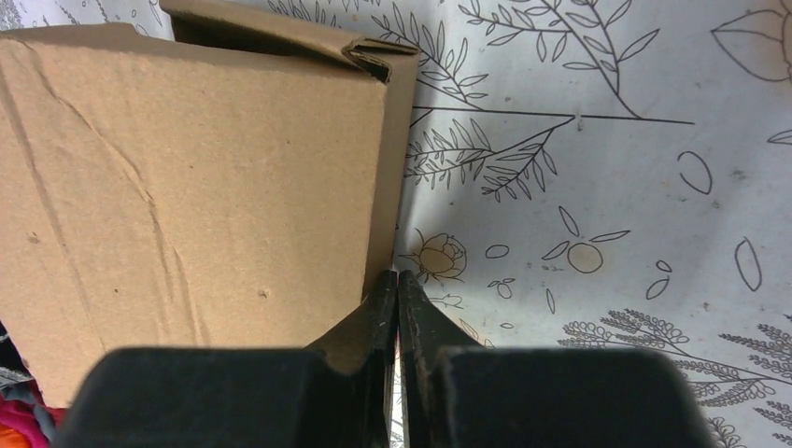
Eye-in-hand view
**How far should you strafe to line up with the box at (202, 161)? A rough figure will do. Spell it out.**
Five centimetres to the left.

